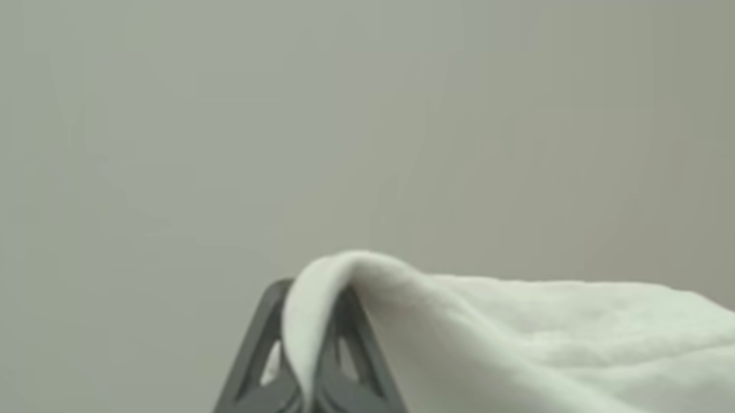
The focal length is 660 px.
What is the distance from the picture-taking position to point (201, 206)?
1.091 ft

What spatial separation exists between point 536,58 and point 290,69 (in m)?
0.12

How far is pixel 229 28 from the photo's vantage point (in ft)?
1.10

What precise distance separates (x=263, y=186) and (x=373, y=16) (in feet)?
0.34

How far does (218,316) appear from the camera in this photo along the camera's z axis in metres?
0.33

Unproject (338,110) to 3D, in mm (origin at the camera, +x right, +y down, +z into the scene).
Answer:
(-15, -49, 341)

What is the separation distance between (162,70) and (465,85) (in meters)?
0.15

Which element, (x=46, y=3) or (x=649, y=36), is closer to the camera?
(x=46, y=3)

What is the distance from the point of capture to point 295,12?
0.34 meters

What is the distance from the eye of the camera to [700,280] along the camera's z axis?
1.165ft

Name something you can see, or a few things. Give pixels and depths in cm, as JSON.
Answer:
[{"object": "pale wall", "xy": [364, 36], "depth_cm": 34.3}]

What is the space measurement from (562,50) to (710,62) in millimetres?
76

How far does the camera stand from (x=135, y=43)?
0.33 meters

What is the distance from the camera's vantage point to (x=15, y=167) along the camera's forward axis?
12.72 inches

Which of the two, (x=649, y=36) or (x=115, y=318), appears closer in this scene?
(x=115, y=318)

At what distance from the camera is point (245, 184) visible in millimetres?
335

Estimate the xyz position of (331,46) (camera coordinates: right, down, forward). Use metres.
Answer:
(-0.019, -0.081, 0.341)
